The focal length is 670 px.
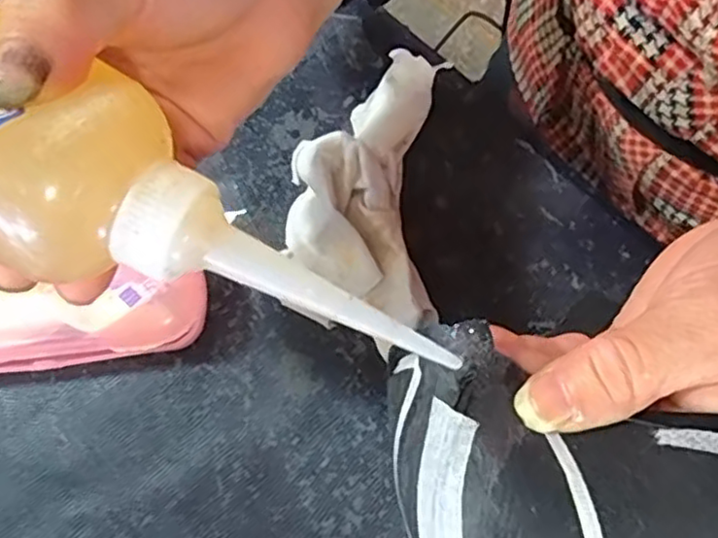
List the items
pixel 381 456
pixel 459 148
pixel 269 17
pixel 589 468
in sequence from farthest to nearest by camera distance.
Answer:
pixel 459 148 > pixel 381 456 > pixel 269 17 > pixel 589 468

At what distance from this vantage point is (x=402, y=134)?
32.8 cm

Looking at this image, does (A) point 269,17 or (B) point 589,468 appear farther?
(A) point 269,17

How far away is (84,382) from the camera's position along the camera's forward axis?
0.333 m

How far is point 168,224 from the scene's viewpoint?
0.168 m

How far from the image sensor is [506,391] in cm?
17.5

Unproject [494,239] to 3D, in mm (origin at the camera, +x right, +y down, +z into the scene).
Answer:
(68, -15, 335)

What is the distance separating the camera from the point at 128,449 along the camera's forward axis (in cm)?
32.7

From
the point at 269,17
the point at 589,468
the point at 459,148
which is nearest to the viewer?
the point at 589,468

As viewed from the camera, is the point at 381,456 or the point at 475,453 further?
the point at 381,456

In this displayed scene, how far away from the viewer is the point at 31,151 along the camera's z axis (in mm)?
154

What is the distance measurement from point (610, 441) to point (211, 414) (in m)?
0.212

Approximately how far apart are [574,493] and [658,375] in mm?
36

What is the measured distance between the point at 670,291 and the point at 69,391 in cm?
27.8

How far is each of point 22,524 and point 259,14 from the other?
0.256 metres

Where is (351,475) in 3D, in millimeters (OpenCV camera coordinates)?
(-3, 97, 316)

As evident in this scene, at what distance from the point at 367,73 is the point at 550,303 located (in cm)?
15.5

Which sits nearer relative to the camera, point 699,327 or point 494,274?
point 699,327

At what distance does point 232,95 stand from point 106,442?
189mm

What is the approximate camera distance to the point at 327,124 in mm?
357

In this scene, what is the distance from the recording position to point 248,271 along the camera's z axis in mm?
173

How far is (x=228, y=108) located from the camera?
0.757 feet

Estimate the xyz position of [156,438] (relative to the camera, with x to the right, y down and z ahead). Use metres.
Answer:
(-0.096, 0.081, 0.327)
